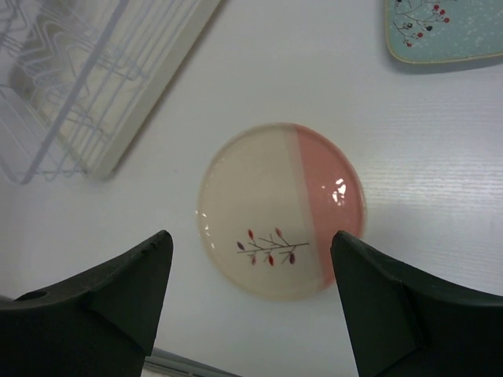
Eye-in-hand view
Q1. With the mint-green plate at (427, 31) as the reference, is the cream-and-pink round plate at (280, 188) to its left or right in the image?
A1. left

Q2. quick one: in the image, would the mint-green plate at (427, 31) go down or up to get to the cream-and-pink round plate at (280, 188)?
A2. down

